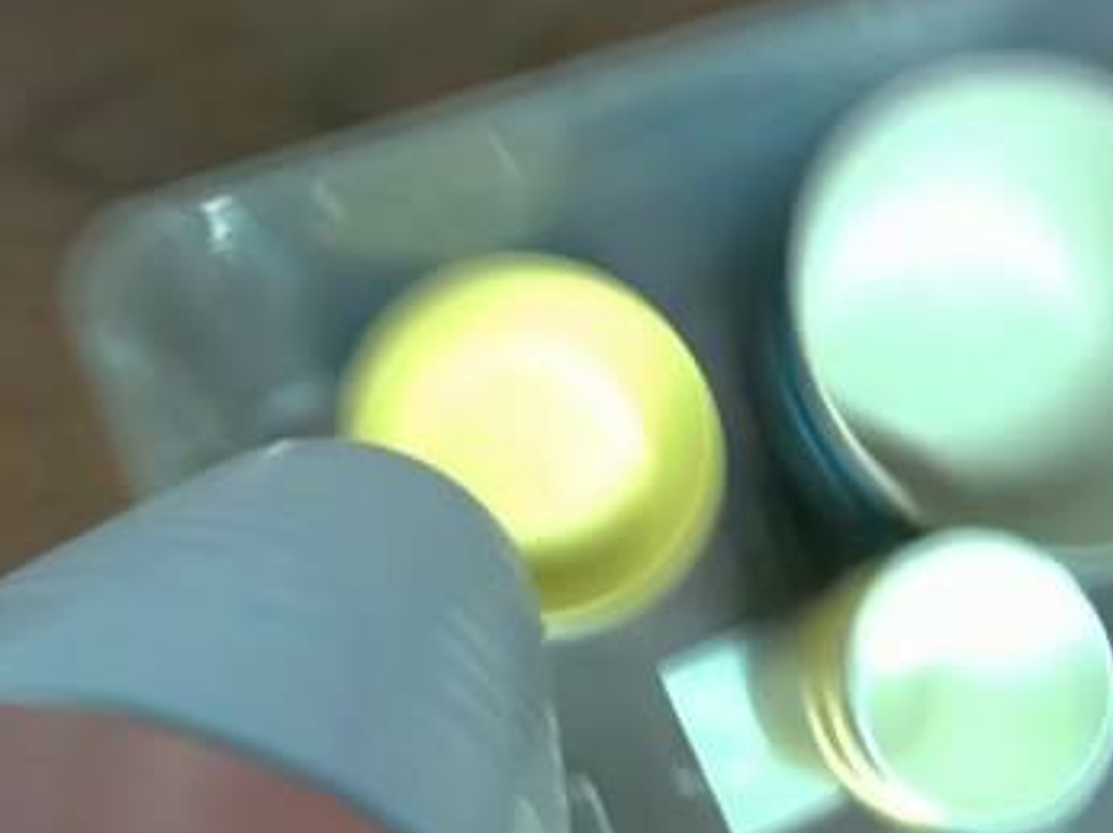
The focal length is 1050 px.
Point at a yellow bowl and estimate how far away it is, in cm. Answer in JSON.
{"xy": [522, 374], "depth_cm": 37.3}
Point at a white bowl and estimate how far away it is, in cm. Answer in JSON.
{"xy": [1043, 326], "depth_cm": 38.1}
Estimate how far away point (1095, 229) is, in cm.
36.3
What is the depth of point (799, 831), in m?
0.393
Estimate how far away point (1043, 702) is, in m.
0.284
